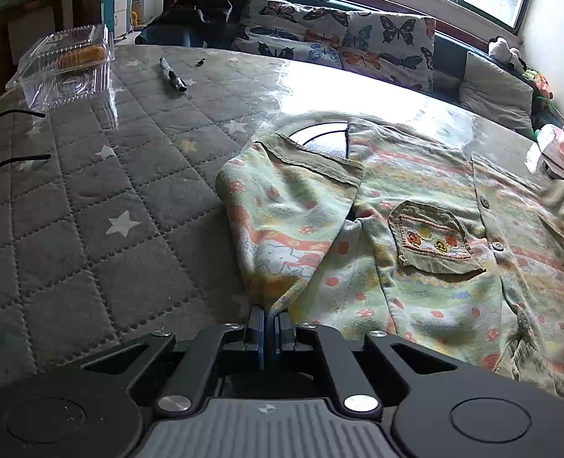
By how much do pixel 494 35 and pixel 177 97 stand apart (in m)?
2.984

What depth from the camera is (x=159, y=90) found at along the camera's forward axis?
351 millimetres

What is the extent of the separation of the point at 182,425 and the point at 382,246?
19.2 cm

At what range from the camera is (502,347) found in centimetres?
16.7

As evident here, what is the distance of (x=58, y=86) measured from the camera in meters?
0.287

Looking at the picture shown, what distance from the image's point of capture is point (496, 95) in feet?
5.216

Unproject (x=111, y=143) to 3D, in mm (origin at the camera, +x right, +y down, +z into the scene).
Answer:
(-160, -82, 261)

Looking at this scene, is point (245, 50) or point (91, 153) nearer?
point (91, 153)

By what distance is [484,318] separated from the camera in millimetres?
185

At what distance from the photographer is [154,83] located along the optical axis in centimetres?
36.4

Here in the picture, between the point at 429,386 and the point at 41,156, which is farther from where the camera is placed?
the point at 41,156

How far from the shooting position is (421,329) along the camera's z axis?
0.177 metres

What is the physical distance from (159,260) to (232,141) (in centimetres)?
14.9

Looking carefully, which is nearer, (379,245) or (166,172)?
(379,245)

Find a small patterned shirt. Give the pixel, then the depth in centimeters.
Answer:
[429, 207], 26.5 centimeters

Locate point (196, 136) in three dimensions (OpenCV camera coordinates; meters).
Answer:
(-0.081, -0.088, 0.287)

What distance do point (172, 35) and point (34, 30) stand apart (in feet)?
5.865

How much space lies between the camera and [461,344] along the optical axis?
0.175m
